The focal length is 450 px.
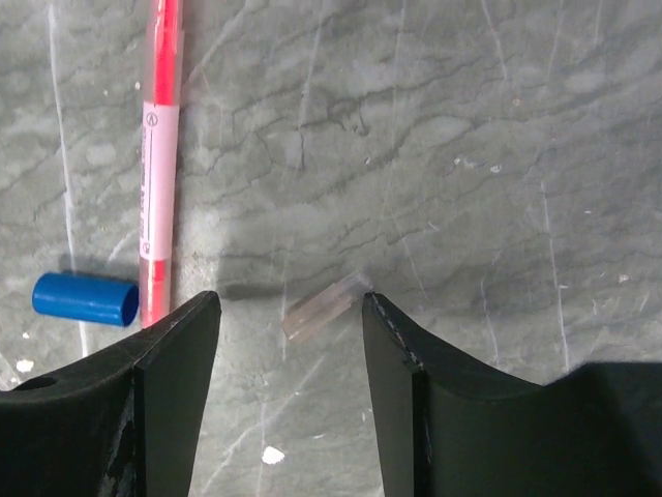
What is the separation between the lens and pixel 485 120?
0.13m

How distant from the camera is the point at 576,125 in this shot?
0.420 ft

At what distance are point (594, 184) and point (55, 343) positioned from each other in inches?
7.66

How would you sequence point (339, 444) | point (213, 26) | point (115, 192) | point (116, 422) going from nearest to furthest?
1. point (116, 422)
2. point (213, 26)
3. point (115, 192)
4. point (339, 444)

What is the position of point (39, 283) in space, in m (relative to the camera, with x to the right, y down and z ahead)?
(-0.097, 0.012, 0.144)

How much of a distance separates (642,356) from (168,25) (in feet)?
0.60

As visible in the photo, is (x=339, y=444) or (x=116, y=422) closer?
(x=116, y=422)

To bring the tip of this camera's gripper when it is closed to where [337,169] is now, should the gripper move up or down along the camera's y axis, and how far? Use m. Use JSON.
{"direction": "up", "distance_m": 0.042}

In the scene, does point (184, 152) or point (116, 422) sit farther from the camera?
point (184, 152)

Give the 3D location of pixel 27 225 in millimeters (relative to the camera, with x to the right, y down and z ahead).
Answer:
(-104, -8, 148)

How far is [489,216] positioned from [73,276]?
137 millimetres

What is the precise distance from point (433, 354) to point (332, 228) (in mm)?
63

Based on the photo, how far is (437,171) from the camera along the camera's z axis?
0.443 ft

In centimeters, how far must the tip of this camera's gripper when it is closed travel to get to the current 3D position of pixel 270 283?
1.0

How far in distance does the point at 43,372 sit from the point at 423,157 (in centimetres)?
16.6

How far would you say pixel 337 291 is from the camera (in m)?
0.15

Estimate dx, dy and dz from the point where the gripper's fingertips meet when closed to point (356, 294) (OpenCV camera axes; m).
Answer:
(0.022, -0.002, 0.004)

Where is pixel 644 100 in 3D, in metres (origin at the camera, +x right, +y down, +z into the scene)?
(0.085, -0.040, 0.125)

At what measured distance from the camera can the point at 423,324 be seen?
6.15 inches

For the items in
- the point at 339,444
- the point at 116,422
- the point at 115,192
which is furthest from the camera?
the point at 339,444

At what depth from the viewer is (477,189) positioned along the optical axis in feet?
0.45

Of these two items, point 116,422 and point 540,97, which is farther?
point 540,97

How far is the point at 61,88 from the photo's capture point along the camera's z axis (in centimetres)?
13.0

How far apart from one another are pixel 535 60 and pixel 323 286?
0.09 metres

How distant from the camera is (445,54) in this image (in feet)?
0.40

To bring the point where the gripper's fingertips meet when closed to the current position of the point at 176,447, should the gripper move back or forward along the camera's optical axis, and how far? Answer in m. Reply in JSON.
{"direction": "back", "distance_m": 0.049}

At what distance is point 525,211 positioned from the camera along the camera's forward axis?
0.14 m
